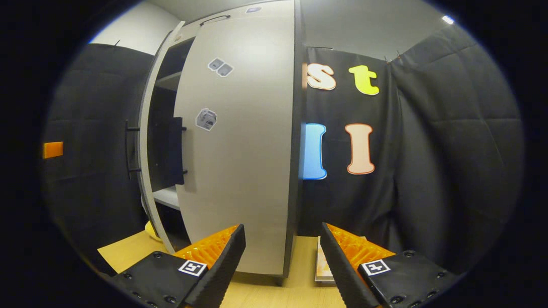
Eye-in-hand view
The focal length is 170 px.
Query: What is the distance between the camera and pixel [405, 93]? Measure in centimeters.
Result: 66.8 centimeters.
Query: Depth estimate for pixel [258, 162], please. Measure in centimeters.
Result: 29.1 centimeters.
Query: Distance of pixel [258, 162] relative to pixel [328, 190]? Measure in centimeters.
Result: 61.2 centimeters.
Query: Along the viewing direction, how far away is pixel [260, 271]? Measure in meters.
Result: 0.326 meters.
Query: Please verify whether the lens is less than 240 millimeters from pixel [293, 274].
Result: No.
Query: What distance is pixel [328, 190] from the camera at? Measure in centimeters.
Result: 77.8 centimeters.
